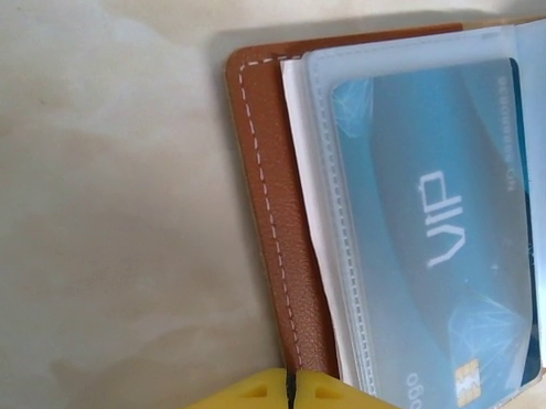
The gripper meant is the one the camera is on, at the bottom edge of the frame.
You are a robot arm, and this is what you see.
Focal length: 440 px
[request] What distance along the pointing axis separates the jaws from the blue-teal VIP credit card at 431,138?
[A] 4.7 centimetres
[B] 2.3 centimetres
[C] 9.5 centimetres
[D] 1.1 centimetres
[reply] B
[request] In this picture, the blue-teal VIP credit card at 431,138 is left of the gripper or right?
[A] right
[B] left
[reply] A
